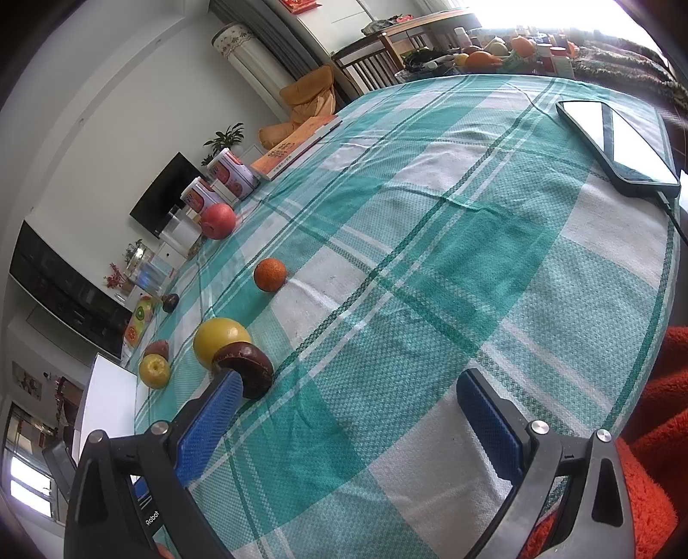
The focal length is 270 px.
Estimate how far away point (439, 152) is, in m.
0.228
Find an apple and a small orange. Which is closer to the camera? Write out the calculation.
Apple: pixel (154, 367), depth ≈ 26.9 cm
Small orange: pixel (271, 272), depth ≈ 23.2 cm
Compare the depths: 23.2 < 26.9
Answer: small orange
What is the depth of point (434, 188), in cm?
20.0
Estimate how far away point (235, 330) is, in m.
0.193
